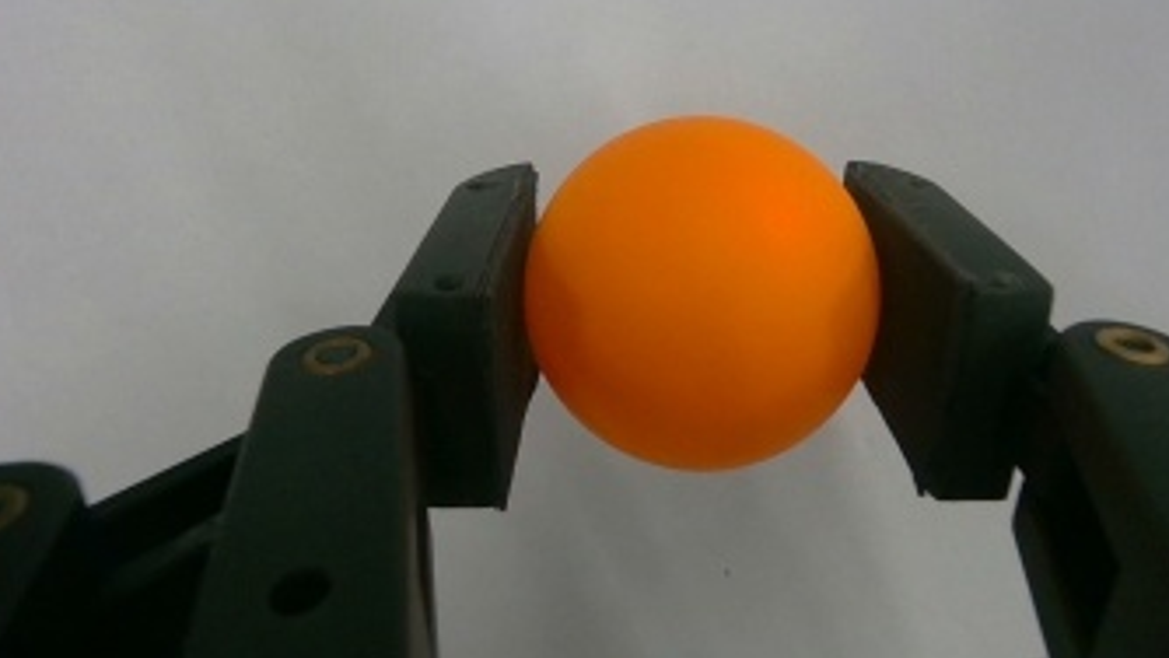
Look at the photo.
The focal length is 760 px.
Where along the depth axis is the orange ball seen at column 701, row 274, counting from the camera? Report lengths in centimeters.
8.4 centimetres
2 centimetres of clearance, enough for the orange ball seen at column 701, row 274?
no
